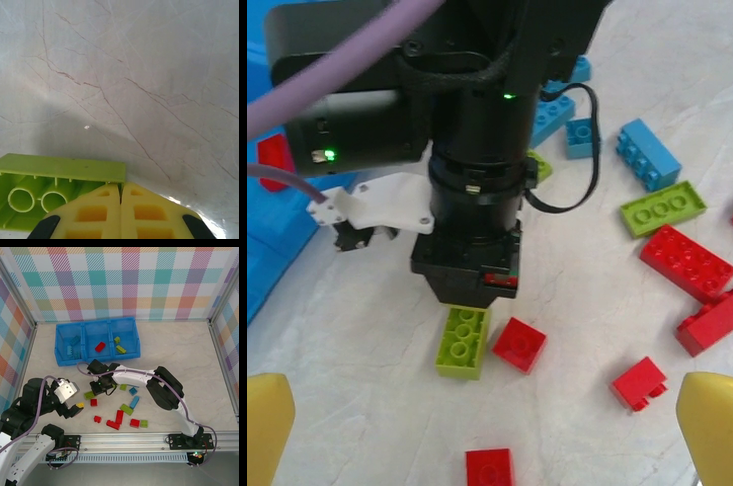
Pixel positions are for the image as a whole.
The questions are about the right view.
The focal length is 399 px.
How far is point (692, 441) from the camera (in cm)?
8.8
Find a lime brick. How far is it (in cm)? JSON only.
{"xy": [464, 342], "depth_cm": 30.5}
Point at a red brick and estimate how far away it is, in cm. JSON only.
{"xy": [520, 344], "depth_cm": 30.3}
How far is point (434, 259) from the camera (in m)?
0.236
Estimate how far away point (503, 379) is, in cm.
31.7
